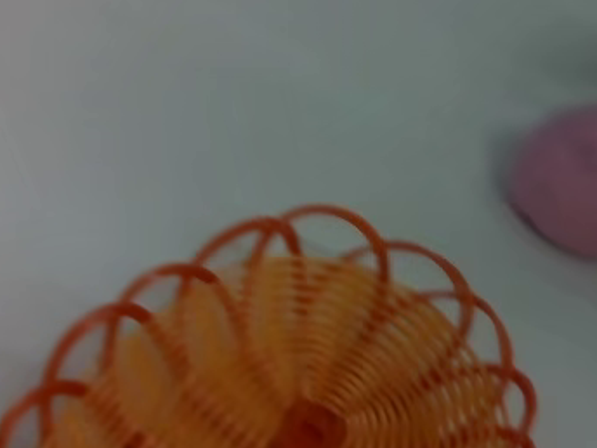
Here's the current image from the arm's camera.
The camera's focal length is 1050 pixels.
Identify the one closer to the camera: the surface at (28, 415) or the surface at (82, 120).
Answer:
Going with the surface at (28, 415).
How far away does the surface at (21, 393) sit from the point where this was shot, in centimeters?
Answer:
I'd estimate 31.3 centimeters.
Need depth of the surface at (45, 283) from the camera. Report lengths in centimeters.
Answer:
Depth: 34.7 centimeters.
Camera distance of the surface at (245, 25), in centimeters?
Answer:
Approximately 48.8 centimeters.
